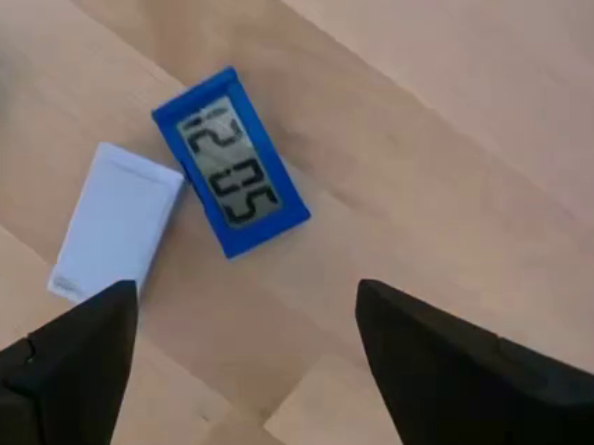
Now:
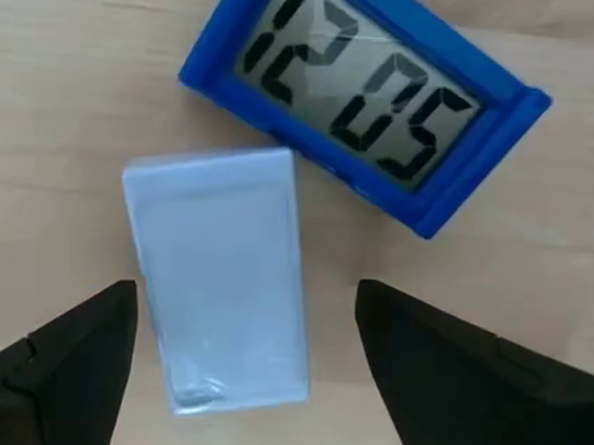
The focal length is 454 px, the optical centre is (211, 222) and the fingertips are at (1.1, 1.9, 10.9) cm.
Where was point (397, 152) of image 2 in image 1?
[235, 206]
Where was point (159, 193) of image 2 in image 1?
[110, 160]
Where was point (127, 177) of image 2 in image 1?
[101, 144]
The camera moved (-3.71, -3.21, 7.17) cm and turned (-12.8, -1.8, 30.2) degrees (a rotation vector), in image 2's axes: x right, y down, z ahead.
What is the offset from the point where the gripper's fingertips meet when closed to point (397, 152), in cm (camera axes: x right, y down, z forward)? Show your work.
Match in image 1: (235, 206)
Lens distortion: small
Without the rotation = (235, 206) rotated by (12.8, 1.8, -30.2) degrees = (211, 92)
Parallax in x = 211 − 397 = -186 px
Pixels from centre = 211 − 211 = 0 px
Depth = (focal length × move right − pixels from centre × move ahead) ÷ parallax = (454 × (-3.71) − 0 × 7.17) ÷ (-186) = (-1684.34 − 0) ÷ (-186) = -1684.34 ÷ (-186) = 9.1 cm
Right of the camera = (x − centre x) × depth ÷ focal length = (397 − 211) × 9.1 ÷ 454 = 3.7 cm
Down from the camera = (y − centre y) × depth ÷ focal length = (152 − 222) × 9.1 ÷ 454 = -1.4 cm
Offset = (right, down, depth) − fingertips = (3.7, -1.4, 9.1) − (1.1, 1.9, 10.9) = (2.6, -3.3, -1.8) cm
Between the fingers? no
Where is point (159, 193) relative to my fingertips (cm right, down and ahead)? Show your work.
Match in image 1: (110, 160)
Lens distortion: small
Without the rotation = (110, 160) rotated by (12.8, 1.8, -30.2) degrees = (76, 117)
Parallax in x = 76 − 159 = -83 px
Pixels from centre = 76 − 211 = -135 px
Depth = (focal length × move right − pixels from centre × move ahead) ÷ parallax = (454 × (-3.71) − (-135) × 7.17) ÷ (-83) = (-1684.34 − (-967.95)) ÷ (-83) = -716.39 ÷ (-83) = 8.6 cm
Right of the camera = (x − centre x) × depth ÷ focal length = (159 − 211) × 8.6 ÷ 454 = -1.0 cm
Down from the camera = (y − centre y) × depth ÷ focal length = (193 − 222) × 8.6 ÷ 454 = -0.5 cm
Offset = (right, down, depth) − fingertips = (-1.0, -0.5, 8.6) − (1.1, 1.9, 10.9) = (-2.1, -2.4, -2.3) cm
Between the fingers? no
